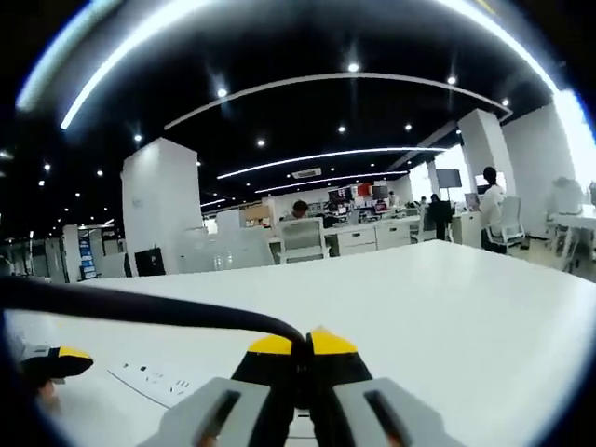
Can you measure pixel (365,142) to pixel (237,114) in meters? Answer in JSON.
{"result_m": 3.25}
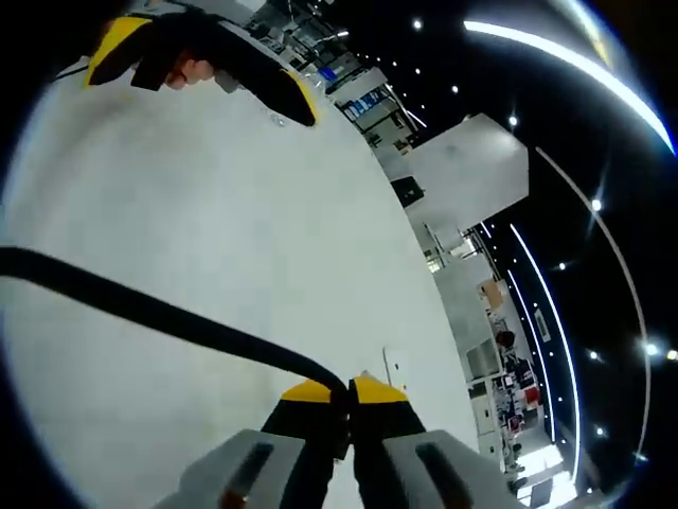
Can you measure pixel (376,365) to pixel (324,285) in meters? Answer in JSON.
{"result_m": 0.12}
